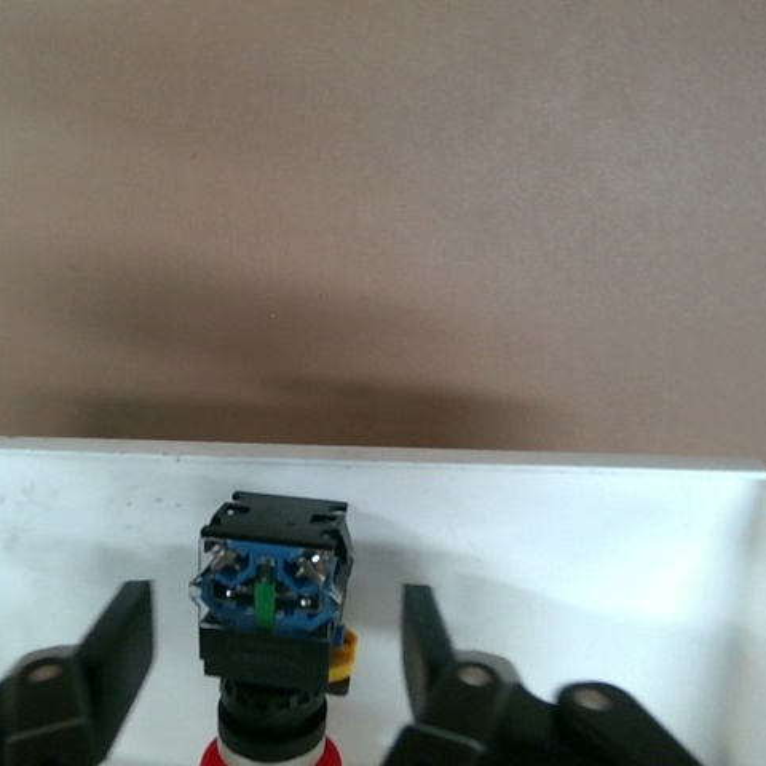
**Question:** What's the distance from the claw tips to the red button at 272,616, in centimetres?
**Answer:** I'd put it at 1.6 centimetres.

